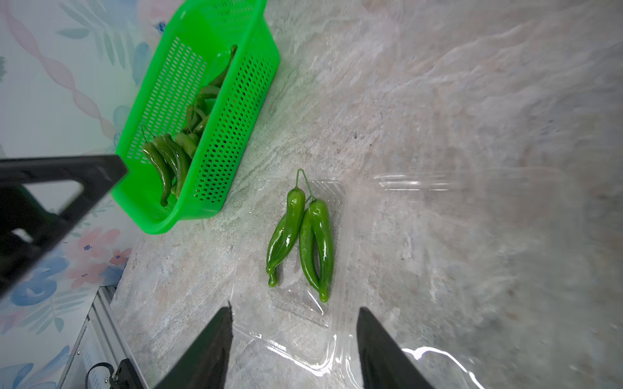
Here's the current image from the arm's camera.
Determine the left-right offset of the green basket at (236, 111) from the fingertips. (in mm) 94 mm left
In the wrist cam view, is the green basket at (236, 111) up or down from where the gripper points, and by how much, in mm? 46 mm up
